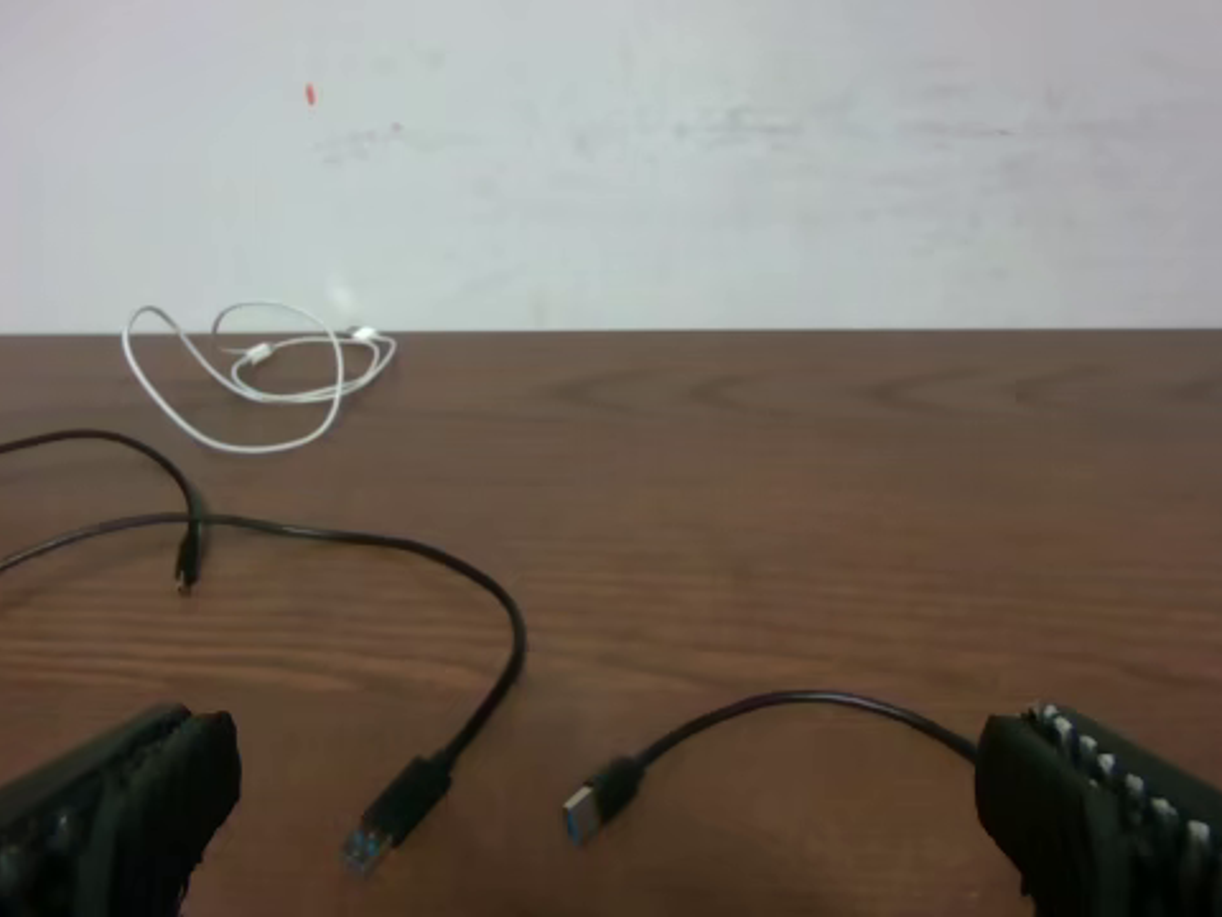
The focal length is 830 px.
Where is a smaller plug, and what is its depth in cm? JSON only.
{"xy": [604, 793], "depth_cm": 27.1}
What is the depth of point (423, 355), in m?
0.581
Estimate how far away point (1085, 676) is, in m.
0.322
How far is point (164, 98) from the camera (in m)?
0.539
